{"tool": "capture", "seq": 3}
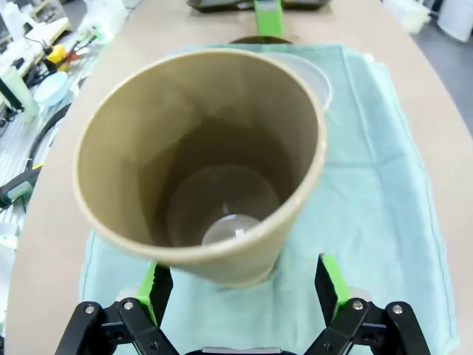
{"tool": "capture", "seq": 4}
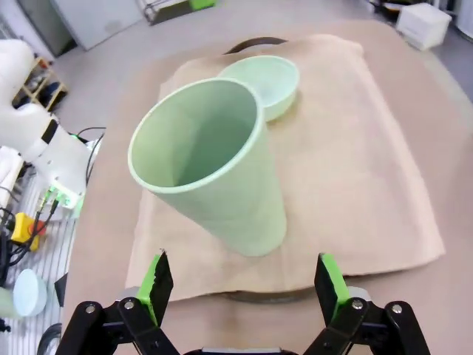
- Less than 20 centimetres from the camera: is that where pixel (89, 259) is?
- No
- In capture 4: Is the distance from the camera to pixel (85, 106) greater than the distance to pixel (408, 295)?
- Yes
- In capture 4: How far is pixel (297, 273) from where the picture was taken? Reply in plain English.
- From where the picture was taken, pixel (297, 273) is about 25 centimetres away.
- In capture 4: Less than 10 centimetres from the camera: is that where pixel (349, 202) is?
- No
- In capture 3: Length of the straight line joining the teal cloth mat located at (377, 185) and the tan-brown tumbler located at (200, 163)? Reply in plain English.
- The distance of the teal cloth mat located at (377, 185) from the tan-brown tumbler located at (200, 163) is about 18 centimetres.
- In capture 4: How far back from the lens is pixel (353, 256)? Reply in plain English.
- Looking through the camera, pixel (353, 256) is about 23 centimetres away.
